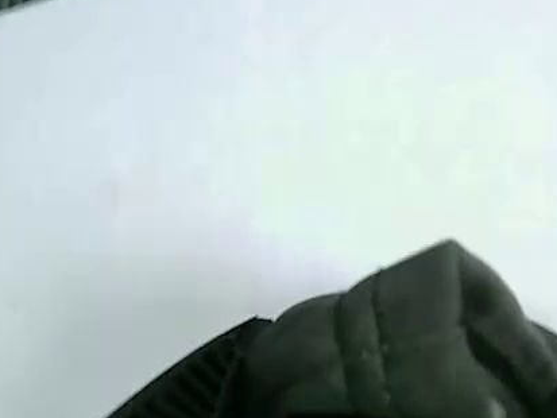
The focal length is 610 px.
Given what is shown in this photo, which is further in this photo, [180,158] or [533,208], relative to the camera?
[180,158]

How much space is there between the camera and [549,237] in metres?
0.274

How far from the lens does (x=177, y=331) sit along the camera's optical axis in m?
0.317

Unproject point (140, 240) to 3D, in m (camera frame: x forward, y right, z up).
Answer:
(0.349, -0.078, -0.018)

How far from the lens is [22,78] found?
0.439 m

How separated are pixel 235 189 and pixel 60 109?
0.149 meters

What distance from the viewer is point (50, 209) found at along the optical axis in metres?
0.380

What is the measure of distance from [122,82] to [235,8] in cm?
8.7

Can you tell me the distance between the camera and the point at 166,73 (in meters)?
0.396

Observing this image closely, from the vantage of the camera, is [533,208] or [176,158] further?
[176,158]

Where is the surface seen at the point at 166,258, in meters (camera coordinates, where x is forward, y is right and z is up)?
(0.338, -0.062, -0.027)

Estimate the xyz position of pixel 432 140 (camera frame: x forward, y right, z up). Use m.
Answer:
(0.315, 0.080, 0.035)

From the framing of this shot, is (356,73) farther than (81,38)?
No

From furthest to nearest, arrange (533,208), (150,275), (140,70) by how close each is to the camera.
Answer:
(140,70) > (150,275) > (533,208)

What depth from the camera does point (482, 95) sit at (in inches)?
12.47

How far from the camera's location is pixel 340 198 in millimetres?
318

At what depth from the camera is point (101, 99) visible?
1.330 feet

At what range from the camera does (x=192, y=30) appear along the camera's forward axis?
40.5 cm

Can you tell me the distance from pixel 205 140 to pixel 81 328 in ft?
0.417

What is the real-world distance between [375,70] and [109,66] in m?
0.181

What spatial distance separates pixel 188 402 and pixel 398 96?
260 mm

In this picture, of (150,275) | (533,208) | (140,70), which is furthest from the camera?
(140,70)

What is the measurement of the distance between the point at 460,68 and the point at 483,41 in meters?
0.020
